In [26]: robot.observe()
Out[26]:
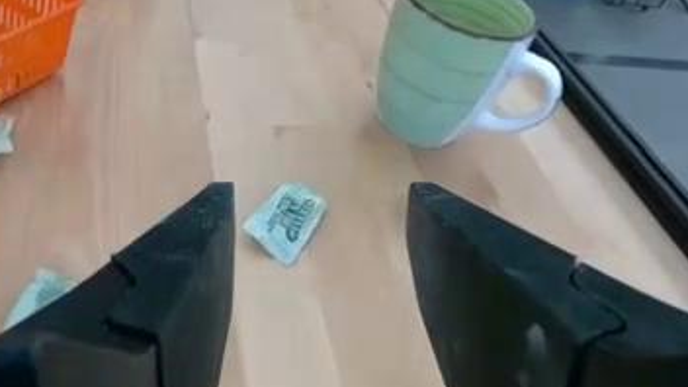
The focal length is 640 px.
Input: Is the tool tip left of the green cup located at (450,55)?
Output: Yes
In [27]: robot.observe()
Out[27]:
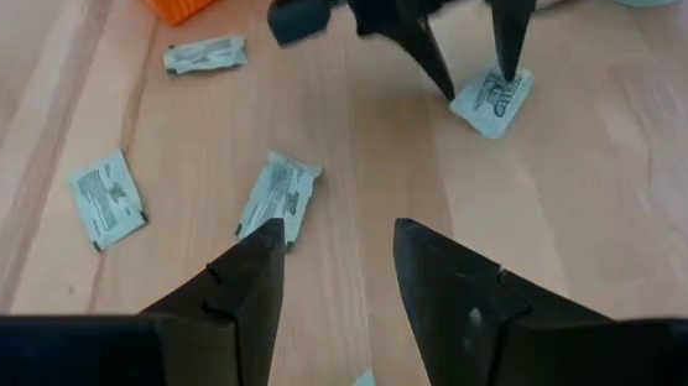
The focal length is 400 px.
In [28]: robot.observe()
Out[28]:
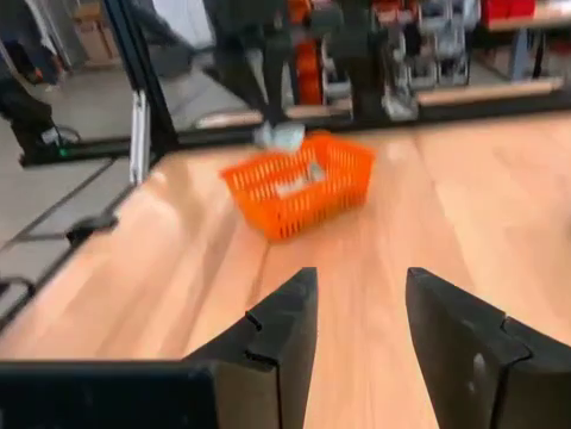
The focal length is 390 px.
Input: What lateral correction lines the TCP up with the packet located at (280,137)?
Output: 5.7 cm left
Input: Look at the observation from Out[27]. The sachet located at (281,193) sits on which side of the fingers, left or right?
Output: Left
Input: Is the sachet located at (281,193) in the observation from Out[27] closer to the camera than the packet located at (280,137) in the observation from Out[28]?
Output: Yes
